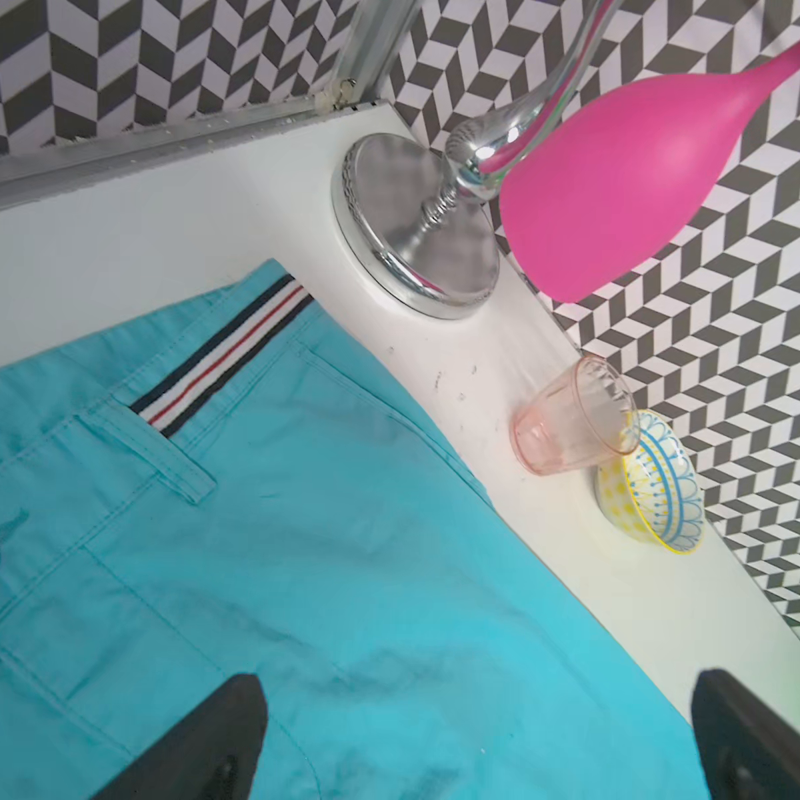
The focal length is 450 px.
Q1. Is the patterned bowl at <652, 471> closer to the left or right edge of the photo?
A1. Right.

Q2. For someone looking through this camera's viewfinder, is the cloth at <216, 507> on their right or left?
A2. Left.

